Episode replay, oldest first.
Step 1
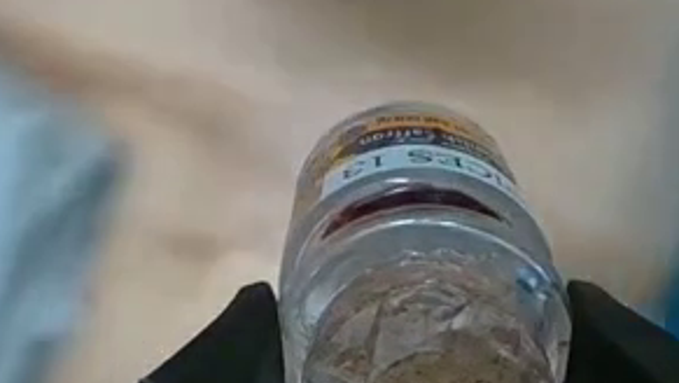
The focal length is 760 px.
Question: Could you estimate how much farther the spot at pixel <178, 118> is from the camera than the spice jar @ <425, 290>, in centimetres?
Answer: 17.4

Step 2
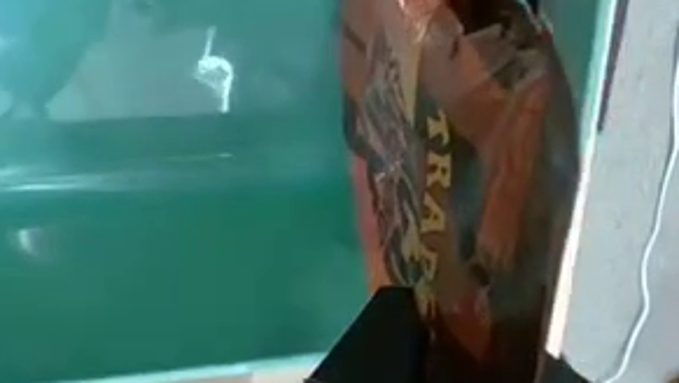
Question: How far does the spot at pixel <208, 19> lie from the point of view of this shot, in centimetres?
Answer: 16.9

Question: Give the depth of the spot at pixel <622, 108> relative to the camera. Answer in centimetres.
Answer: 120.3

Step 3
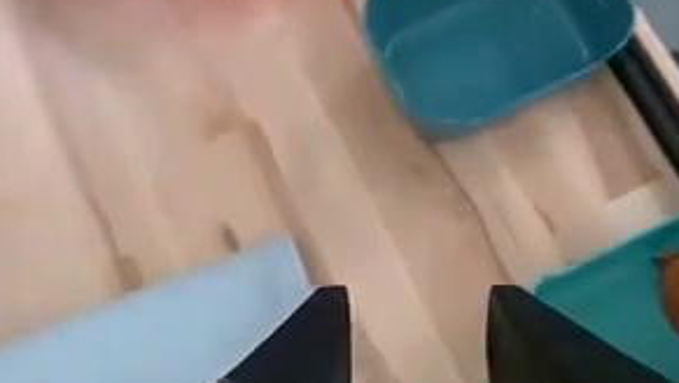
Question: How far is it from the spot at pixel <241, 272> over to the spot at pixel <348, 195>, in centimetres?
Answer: 8.7

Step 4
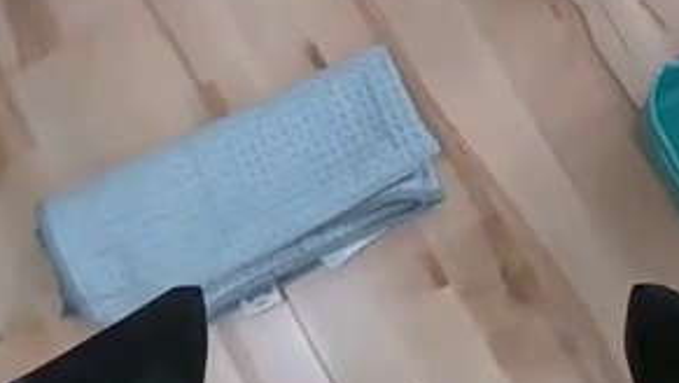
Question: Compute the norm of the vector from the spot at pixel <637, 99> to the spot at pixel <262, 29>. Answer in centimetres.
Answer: 22.5

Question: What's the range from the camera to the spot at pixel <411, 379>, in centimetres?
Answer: 42.7

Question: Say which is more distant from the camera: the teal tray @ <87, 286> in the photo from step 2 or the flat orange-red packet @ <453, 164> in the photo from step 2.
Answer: teal tray

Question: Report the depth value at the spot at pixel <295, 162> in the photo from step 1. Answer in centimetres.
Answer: 26.5

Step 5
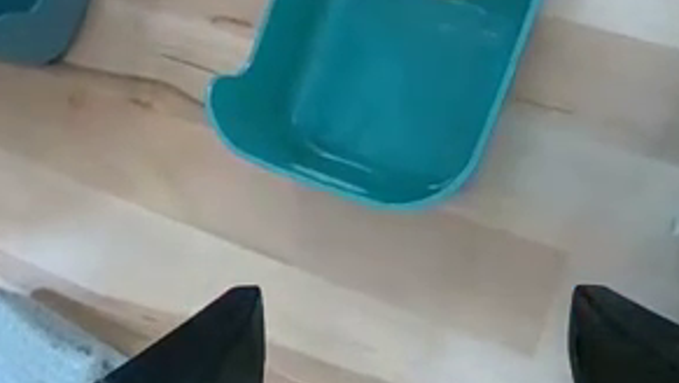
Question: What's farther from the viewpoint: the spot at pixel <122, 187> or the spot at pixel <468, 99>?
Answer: spot at pixel <122, 187>

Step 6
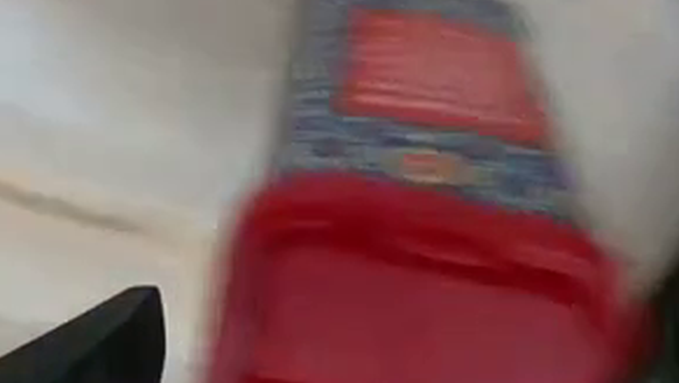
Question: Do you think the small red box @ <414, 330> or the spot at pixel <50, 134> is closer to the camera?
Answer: small red box @ <414, 330>

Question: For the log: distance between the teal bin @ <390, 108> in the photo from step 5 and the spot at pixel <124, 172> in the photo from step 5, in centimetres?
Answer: 12.9

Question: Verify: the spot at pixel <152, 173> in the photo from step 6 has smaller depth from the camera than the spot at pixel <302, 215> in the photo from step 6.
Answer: no

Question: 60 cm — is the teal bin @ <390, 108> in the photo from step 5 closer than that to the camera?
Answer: yes

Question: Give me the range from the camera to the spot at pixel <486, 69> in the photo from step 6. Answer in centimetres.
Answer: 11.7

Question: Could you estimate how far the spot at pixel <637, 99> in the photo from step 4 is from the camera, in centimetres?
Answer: 43.6

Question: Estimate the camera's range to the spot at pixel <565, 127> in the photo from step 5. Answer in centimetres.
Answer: 29.8

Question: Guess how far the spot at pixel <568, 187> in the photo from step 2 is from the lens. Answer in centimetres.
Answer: 6.3

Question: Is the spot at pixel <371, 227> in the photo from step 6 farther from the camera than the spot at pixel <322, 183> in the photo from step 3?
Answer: no

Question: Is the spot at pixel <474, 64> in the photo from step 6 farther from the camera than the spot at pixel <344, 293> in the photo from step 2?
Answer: no

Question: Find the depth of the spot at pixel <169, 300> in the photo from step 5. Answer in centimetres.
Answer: 34.0

